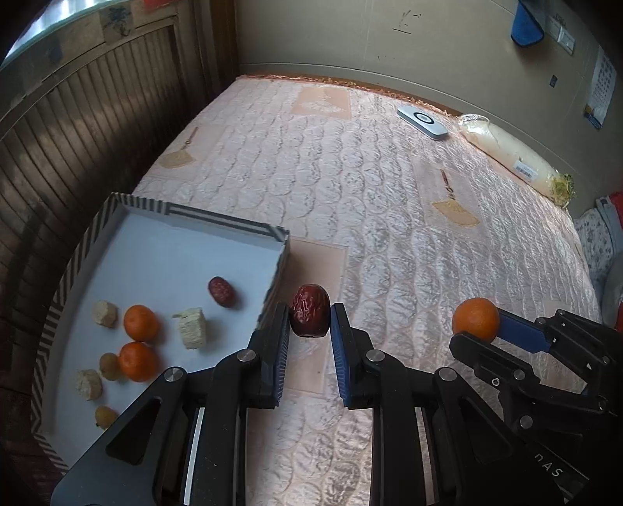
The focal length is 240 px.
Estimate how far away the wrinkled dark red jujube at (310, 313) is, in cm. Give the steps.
Actual size ≈ 2.8 cm
Opposite edges: (310, 284), (310, 338)
Apparent size = 338 - 284 = 54 px
Distance = focal length · actual size / apparent size = 240 · 2.8 / 54 = 12.4 cm
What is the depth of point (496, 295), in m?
0.21
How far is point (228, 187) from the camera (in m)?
0.26
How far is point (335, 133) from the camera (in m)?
0.33
